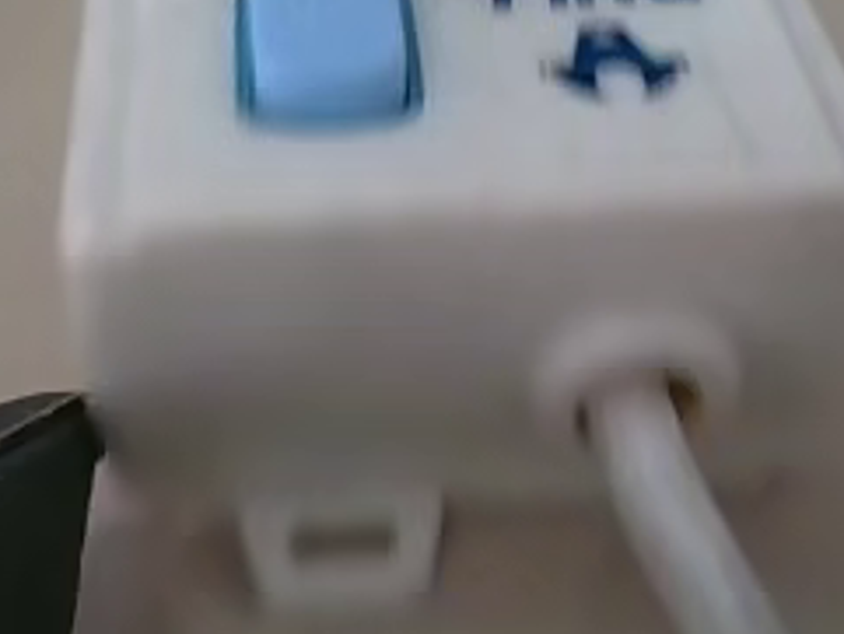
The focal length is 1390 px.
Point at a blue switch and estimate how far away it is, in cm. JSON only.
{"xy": [327, 36], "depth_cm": 9.7}
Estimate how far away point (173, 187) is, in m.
0.09
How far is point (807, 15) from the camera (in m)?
0.11
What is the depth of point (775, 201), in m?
0.09
